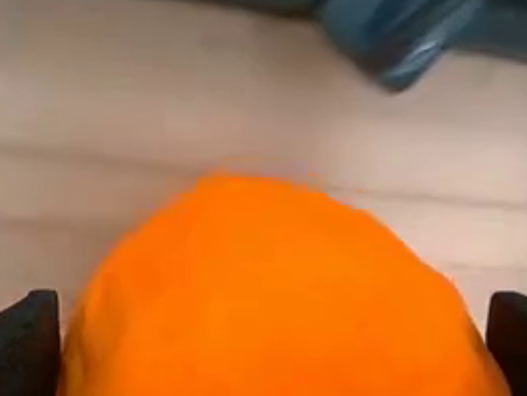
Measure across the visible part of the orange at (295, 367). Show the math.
Actual size ≈ 6.4 cm
Edge pixels: (64, 367), (498, 367)
Apparent size = 498 - 64 = 434 px
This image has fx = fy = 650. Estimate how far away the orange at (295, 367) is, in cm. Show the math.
Distance from the camera = focal length × actual size / apparent size = 650 × 6.4 / 434 = 9.6 cm
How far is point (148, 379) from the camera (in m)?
0.086
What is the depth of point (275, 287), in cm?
9.1
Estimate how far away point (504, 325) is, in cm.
10.3
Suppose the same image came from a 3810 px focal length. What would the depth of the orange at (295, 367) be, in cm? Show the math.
Distance from the camera = focal length × actual size / apparent size = 3810 × 6.4 / 434 = 56.2 cm
